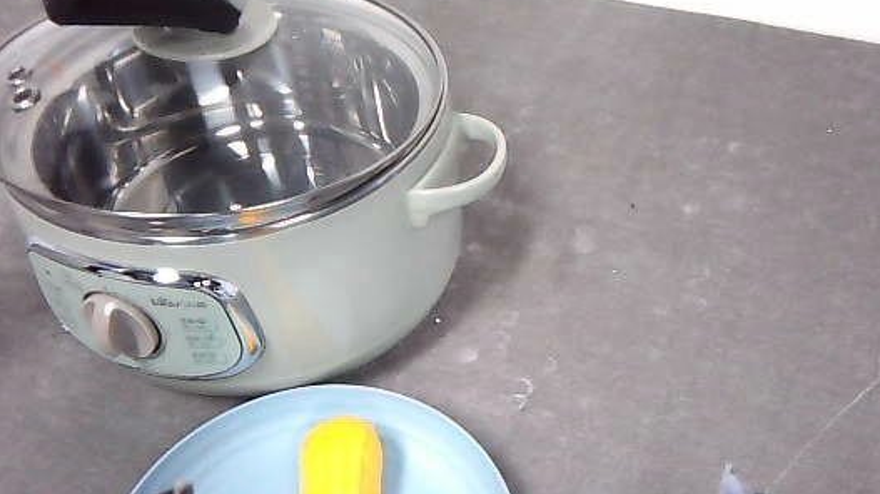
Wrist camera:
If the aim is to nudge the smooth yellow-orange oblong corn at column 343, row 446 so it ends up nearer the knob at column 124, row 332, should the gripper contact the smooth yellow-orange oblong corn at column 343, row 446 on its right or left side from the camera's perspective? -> right
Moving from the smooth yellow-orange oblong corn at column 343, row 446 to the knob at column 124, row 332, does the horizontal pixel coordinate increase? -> no
